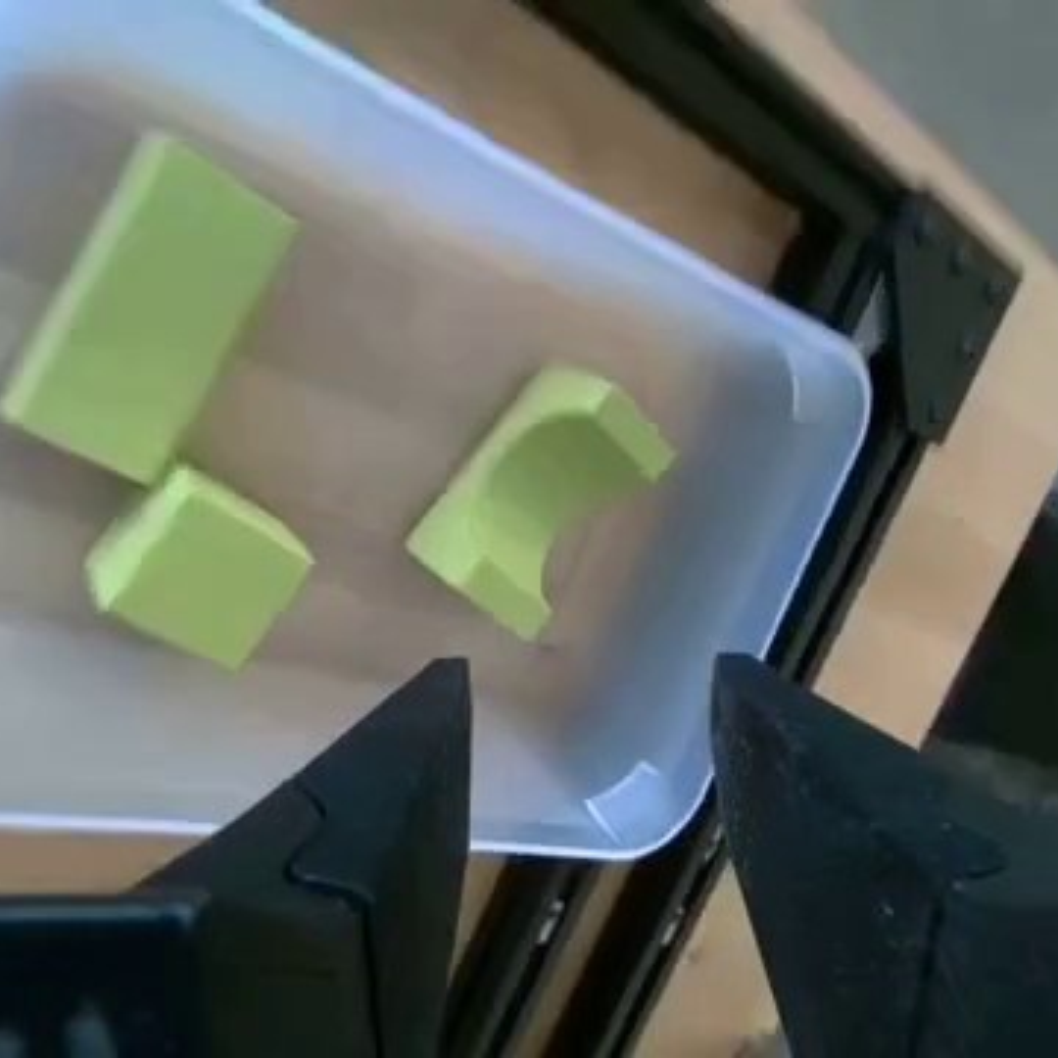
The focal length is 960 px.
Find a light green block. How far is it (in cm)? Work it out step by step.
Pixel: (189, 239)
Edge pixels: (75, 450), (225, 174)
Span in pixels = sqrt((225 - 75)^2 + (450 - 174)^2) = 314 px
Physical span ≈ 6.1 cm
Depth = focal length * physical span / span in pixels = 960 * 6.1 / 314 = 18.6 cm
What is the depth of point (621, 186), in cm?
24.5
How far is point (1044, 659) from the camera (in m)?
1.585
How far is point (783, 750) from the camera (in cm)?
8.3
